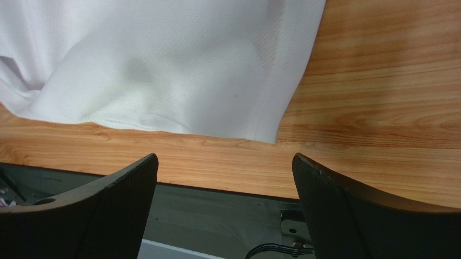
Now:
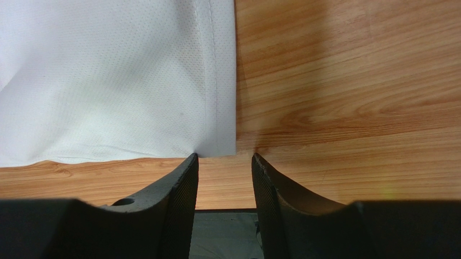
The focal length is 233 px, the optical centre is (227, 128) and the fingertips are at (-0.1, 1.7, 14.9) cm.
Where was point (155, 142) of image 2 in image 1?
[204, 120]
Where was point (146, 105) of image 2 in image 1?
[206, 80]
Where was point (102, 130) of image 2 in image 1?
[155, 99]
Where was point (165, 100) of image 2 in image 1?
[226, 80]
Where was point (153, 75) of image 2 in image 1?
[223, 54]
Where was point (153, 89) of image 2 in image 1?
[218, 67]
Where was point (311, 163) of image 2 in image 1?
[354, 164]
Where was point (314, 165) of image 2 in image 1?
[356, 166]
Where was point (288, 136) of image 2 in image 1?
[339, 135]
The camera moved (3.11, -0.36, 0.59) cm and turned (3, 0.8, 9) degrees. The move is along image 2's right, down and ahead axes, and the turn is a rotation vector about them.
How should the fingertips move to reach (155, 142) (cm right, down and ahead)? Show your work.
Same point in image 1: (204, 120)
Lens distortion: small
Corrected for the turn = (204, 120) rotated by (-3, -0.8, -9) degrees = (201, 136)
Disparity in x = 201 − 155 = 46 px
Pixels from centre = 201 − 227 = -26 px
Depth = (focal length × move right − pixels from centre × move ahead) / disparity = (233 × 3.11 − (-26) × 0.59) / 46 = (724.63 − (-15.34)) / 46 = 739.97 / 46 = 16.1 cm
Right of the camera = (x − centre x) × depth / focal length = (155 − 227) × 16.1 / 233 = -5.0 cm
Down from the camera = (y − centre y) × depth / focal length = (142 − 128) × 16.1 / 233 = 1.0 cm
From the fingertips = (right, down, depth) − fingertips = (-5.0, 1.0, 16.1) − (-0.1, 1.7, 14.9) = (-4.9, -0.7, 1.2) cm
Between the fingers? maybe
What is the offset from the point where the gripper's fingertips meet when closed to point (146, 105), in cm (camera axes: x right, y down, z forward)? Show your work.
Same point in image 1: (206, 80)
Lens distortion: small
Corrected for the turn = (206, 80) rotated by (-3, -0.8, -9) degrees = (197, 97)
Disparity in x = 197 − 146 = 51 px
Pixels from centre = 197 − 227 = -30 px
Depth = (focal length × move right − pixels from centre × move ahead) / disparity = (233 × 3.11 − (-30) × 0.59) / 51 = (724.63 − (-17.7)) / 51 = 742.33 / 51 = 14.6 cm
Right of the camera = (x − centre x) × depth / focal length = (146 − 227) × 14.6 / 233 = -5.1 cm
Down from the camera = (y − centre y) × depth / focal length = (105 − 128) × 14.6 / 233 = -1.4 cm
From the fingertips = (right, down, depth) − fingertips = (-5.1, -1.4, 14.6) − (-0.1, 1.7, 14.9) = (-5.0, -3.1, -0.3) cm
Between the fingers? no
